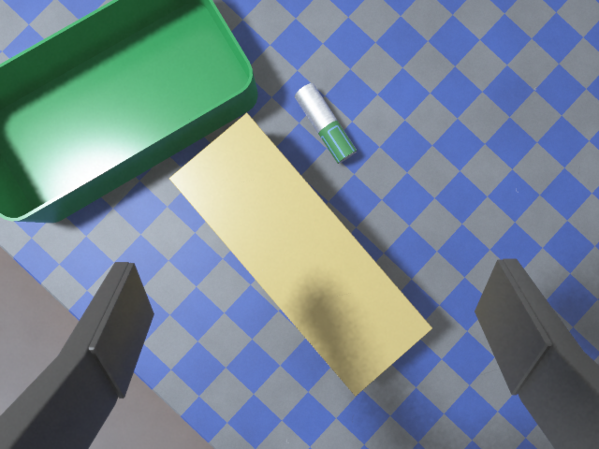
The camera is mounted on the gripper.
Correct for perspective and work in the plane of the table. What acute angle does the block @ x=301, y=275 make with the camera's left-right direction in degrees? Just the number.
49
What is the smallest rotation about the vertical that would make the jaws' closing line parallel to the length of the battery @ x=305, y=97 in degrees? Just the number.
58
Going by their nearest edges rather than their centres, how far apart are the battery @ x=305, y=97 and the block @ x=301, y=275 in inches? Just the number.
1
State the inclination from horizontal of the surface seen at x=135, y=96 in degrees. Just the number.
0
